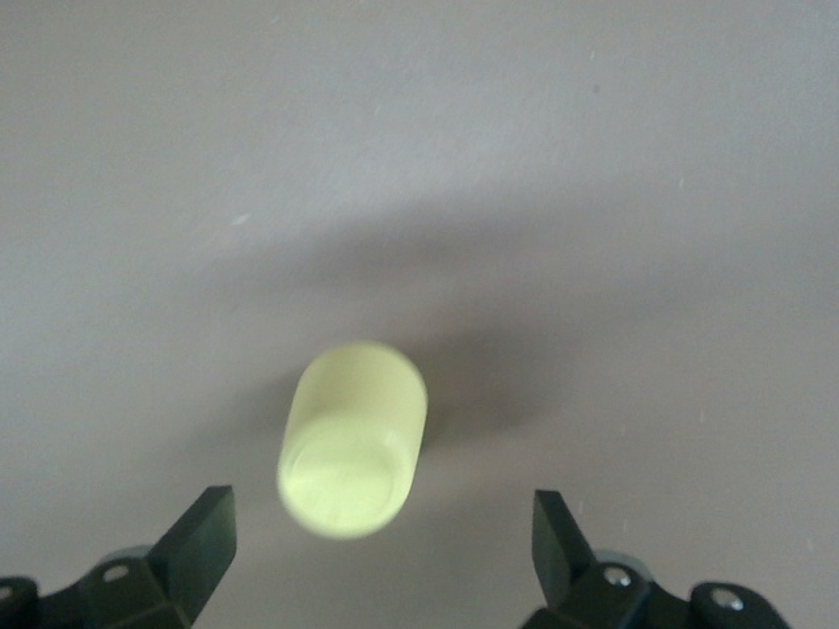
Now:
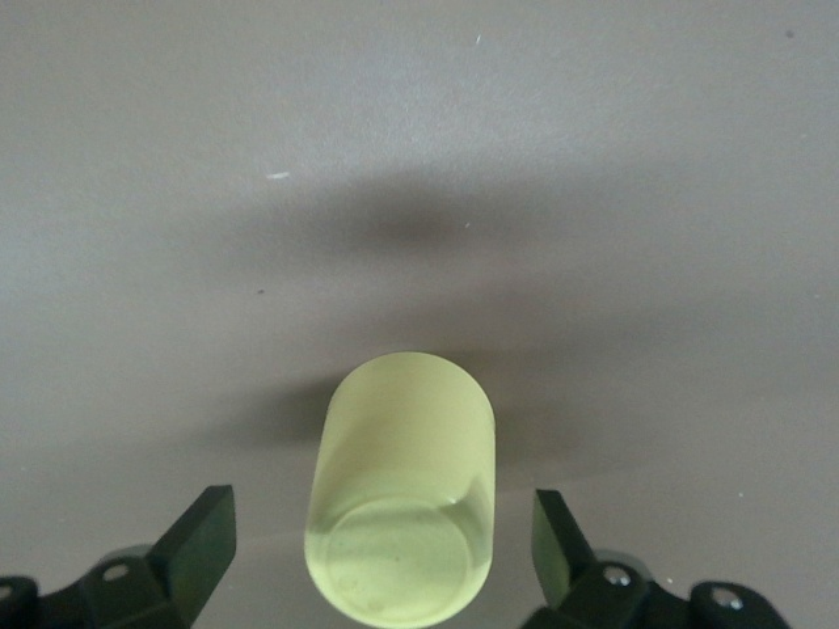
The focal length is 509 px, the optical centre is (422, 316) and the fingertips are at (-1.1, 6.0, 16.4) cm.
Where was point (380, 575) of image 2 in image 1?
[334, 493]
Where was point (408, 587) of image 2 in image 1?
[354, 499]
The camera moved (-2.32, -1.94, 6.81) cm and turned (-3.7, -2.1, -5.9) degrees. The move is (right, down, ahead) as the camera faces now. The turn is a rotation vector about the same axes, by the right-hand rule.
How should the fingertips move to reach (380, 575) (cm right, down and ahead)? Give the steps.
In image 1: (334, 493)
Lens distortion: small
With the camera's turn undone = (334, 493) rotated by (3.7, 2.1, 5.9) degrees = (339, 447)
Parallax in y = 447 - 575 = -128 px
Pixels from centre = 447 - 316 = 131 px
Depth = (focal length × move down - pixels from centre × move ahead) / parallax = (509 × (-1.94) - 131 × 6.81) / (-128) = (-987.46 - 892.11) / (-128) = -1879.57 / (-128) = 14.7 cm
Right of the camera = (x - centre x) × depth / focal length = (380 - 422) × 14.7 / 509 = -1.2 cm
Down from the camera = (y - centre y) × depth / focal length = (575 - 316) × 14.7 / 509 = 7.5 cm
Offset = (right, down, depth) - fingertips = (-1.2, 7.5, 14.7) - (-1.1, 6.0, 16.4) = (-0.1, 1.5, -1.7) cm
Between the fingers? maybe
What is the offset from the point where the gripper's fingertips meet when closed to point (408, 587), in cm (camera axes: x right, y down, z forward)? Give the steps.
In image 1: (354, 499)
Lens distortion: small
With the camera's turn undone = (354, 499) rotated by (3.7, 2.1, 5.9) degrees = (358, 455)
Parallax in y = 455 - 587 = -132 px
Pixels from centre = 455 - 316 = 139 px
Depth = (focal length × move down - pixels from centre × move ahead) / parallax = (509 × (-1.94) - 139 × 6.81) / (-132) = (-987.46 - 946.59) / (-132) = -1934.05 / (-132) = 14.7 cm
Right of the camera = (x - centre x) × depth / focal length = (408 - 422) × 14.7 / 509 = -0.4 cm
Down from the camera = (y - centre y) × depth / focal length = (587 - 316) × 14.7 / 509 = 7.8 cm
Offset = (right, down, depth) - fingertips = (-0.4, 7.8, 14.7) - (-1.1, 6.0, 16.4) = (0.7, 1.8, -1.7) cm
Between the fingers? maybe
